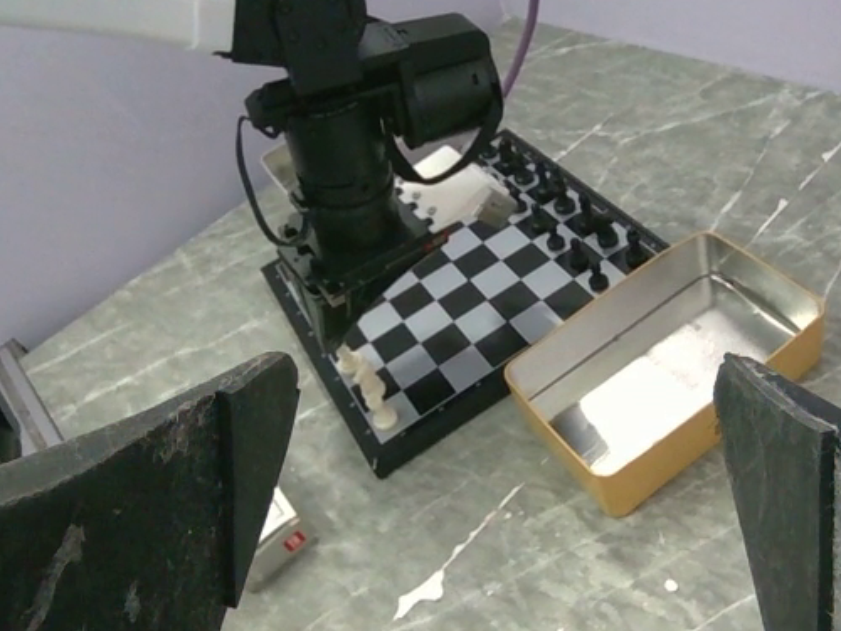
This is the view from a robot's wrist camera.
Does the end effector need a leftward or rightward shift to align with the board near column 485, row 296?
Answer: left
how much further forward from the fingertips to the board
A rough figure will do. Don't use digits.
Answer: eleven inches
